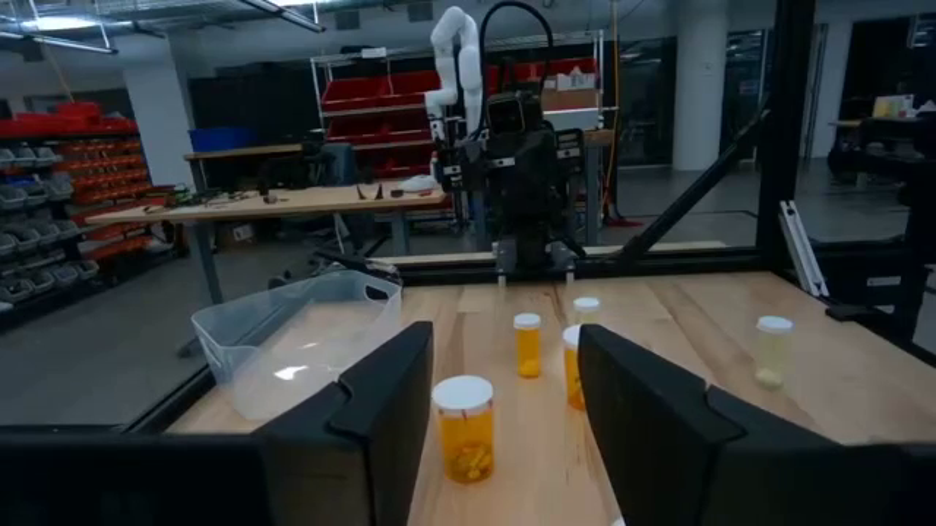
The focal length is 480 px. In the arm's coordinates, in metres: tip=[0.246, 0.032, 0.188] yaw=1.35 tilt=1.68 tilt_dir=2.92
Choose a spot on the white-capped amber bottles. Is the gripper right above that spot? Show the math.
White-capped amber bottles: at (465, 428)
Spot straight below the gripper: below the picture
Error right in the picture ≈ -0.026 m
Error up in the picture ≈ 0.204 m
Picture right, in the arm's axes = (cos(yaw), sin(yaw)) = (cos(1.35), sin(1.35)) = (0.219, 0.976)
Picture up, in the arm's axes = (-sin(yaw), cos(yaw)) = (-0.976, 0.219)
Move = error right × picture right + error up × picture up = -0.026 × (0.219, 0.976) + 0.204 × (-0.976, 0.219) = (-0.205, 0.019) m
Goal = tip + move = (0.246, 0.032) + (-0.205, 0.019) = (0.041, 0.051) m
Distance to move = √((-0.205)² + 0.019²) = 0.206 m
Lined up (within 0.02 m)? 0.206 ≥ 0.02, so no
